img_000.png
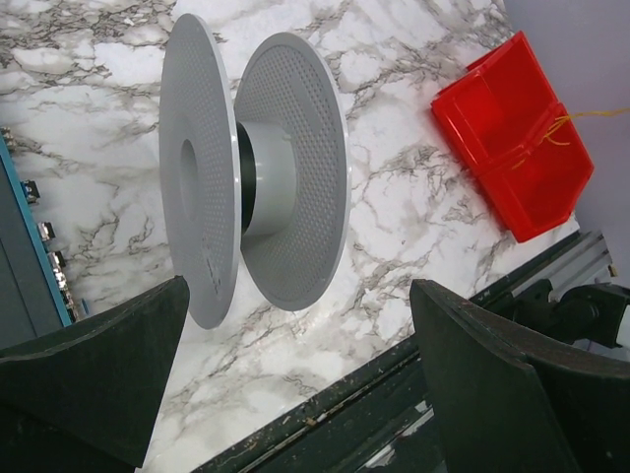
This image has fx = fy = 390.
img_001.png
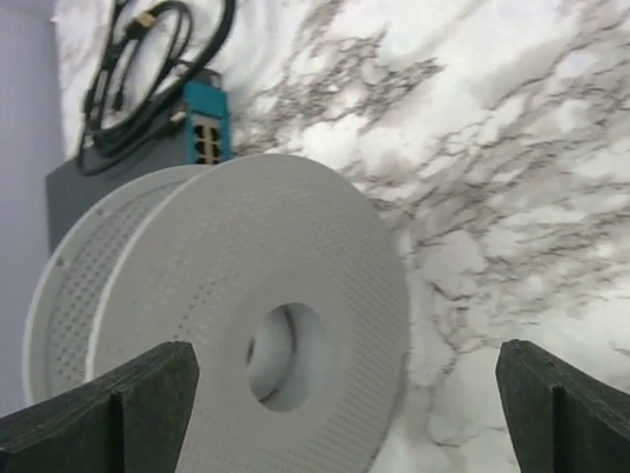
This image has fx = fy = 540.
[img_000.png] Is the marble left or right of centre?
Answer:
left
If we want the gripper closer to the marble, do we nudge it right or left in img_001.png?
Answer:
right
